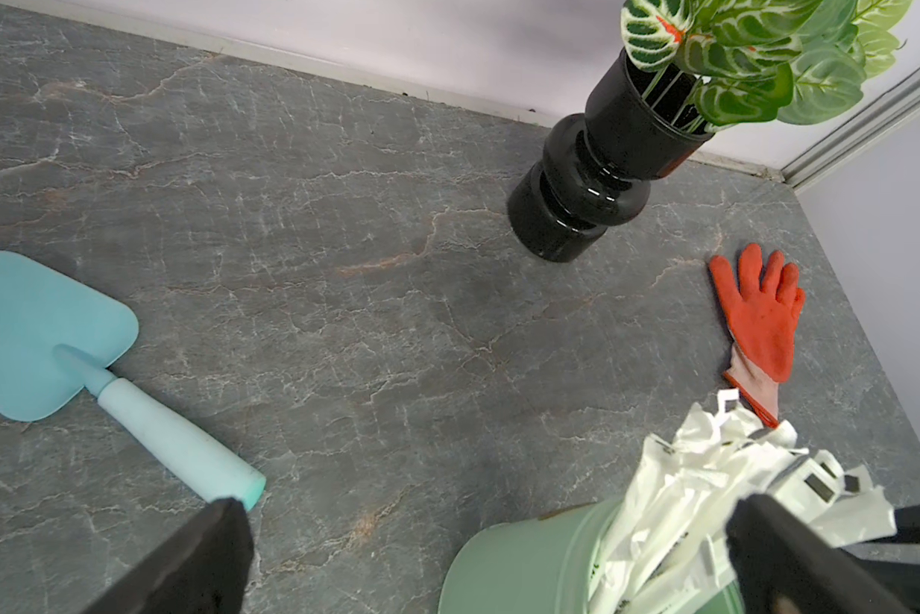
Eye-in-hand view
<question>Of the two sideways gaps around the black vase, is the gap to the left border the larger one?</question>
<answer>yes</answer>
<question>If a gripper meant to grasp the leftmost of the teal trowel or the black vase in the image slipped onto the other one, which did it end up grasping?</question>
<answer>the black vase</answer>
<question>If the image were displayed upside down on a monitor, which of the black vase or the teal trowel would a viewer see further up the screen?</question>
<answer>the teal trowel</answer>
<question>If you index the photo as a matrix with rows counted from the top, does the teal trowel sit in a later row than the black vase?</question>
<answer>yes</answer>
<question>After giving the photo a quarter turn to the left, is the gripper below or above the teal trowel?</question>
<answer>above</answer>
